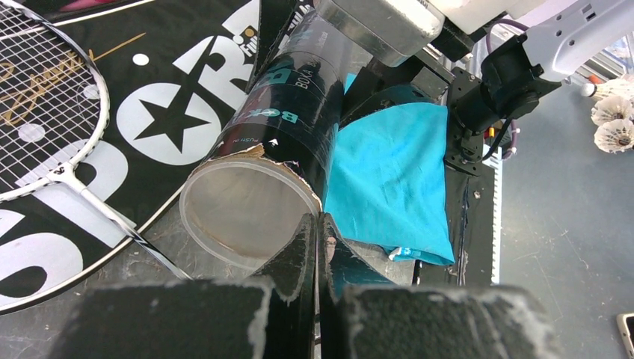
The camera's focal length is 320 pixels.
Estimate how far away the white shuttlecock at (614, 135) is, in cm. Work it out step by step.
Real size ≈ 6.2 cm
Edges: (614, 120), (614, 152)
Size in the image = 152 - 120 = 32 px
Distance = focal length * real size / size in the image = 320 * 6.2 / 32 = 62.0 cm
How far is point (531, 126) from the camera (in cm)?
59.0
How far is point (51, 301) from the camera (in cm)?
27.0
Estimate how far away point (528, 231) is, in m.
0.493
